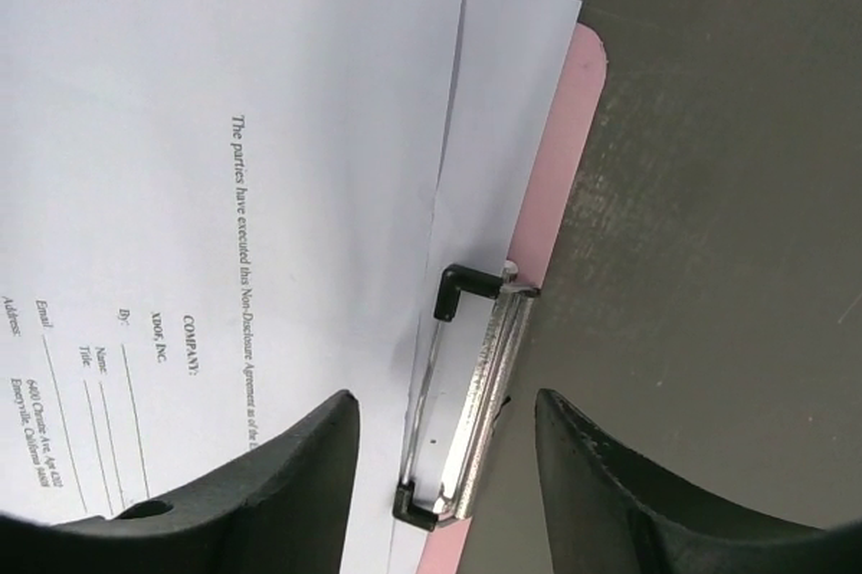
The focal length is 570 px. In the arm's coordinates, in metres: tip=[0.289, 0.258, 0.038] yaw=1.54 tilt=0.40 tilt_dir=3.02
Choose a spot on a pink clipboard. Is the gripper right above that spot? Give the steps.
Pink clipboard: at (573, 107)
Going straight down, the gripper lands at: (444, 354)
Offset right in the picture ≈ 0.031 m
Offset up in the picture ≈ 0.071 m
Picture right, in the arm's axes = (cos(yaw), sin(yaw)) = (cos(1.54), sin(1.54)) = (0.031, 1.000)
Picture up, in the arm's axes = (-sin(yaw), cos(yaw)) = (-1.000, 0.031)
Move = offset right × picture right + offset up × picture up = 0.031 × (0.031, 1.000) + 0.071 × (-1.000, 0.031) = (-0.070, 0.033) m
Goal = tip + move = (0.289, 0.258) + (-0.070, 0.033) = (0.219, 0.291) m
Distance to move = √((-0.070)² + 0.033²) = 0.077 m
Lined up (within 0.02 m)? 0.077 ≥ 0.02, so no
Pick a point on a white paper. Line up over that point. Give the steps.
White paper: at (222, 140)
Going straight down, the gripper lands at: (444, 354)
Offset right in the picture ≈ -0.055 m
Offset up in the picture ≈ 0.062 m
Picture right, in the arm's axes = (cos(yaw), sin(yaw)) = (cos(1.54), sin(1.54)) = (0.031, 1.000)
Picture up, in the arm's axes = (-sin(yaw), cos(yaw)) = (-1.000, 0.031)
Move = offset right × picture right + offset up × picture up = -0.055 × (0.031, 1.000) + 0.062 × (-1.000, 0.031) = (-0.064, -0.053) m
Goal = tip + move = (0.289, 0.258) + (-0.064, -0.053) = (0.225, 0.205) m
Distance to move = √((-0.064)² + (-0.053)²) = 0.083 m
Lined up before the move (within 0.02 m)? 0.083 ≥ 0.02, so no
